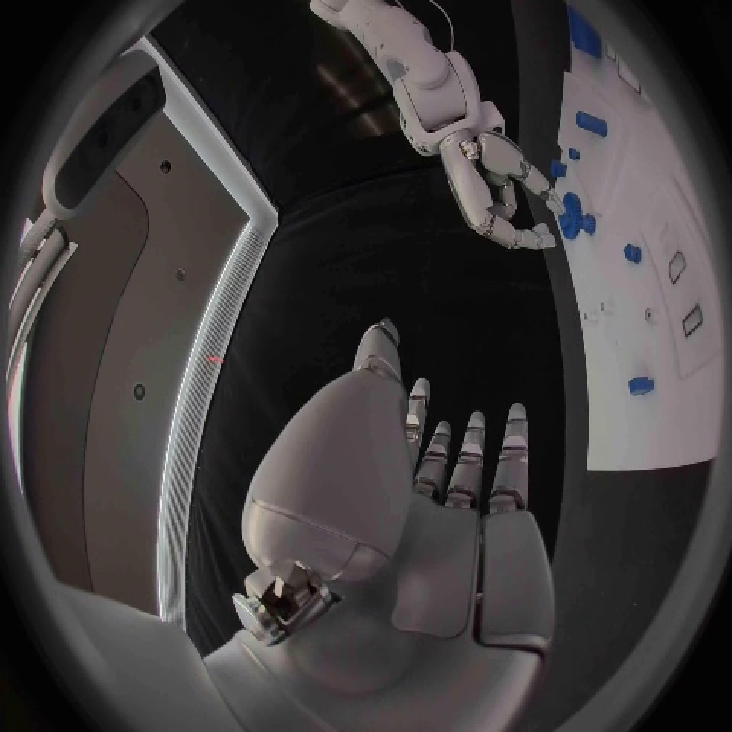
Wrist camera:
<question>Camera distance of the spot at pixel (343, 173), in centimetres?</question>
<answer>Close to 107.8 centimetres.</answer>
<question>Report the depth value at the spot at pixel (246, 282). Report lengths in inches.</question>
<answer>Looks like 47.0 inches.</answer>
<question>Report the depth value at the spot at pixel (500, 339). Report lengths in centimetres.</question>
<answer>Estimated at 49.6 centimetres.</answer>
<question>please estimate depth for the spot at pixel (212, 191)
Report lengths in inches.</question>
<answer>36.9 inches, roughly.</answer>
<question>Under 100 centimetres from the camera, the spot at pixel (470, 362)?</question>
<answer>yes</answer>
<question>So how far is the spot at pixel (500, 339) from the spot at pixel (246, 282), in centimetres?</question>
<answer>About 140.5 centimetres.</answer>
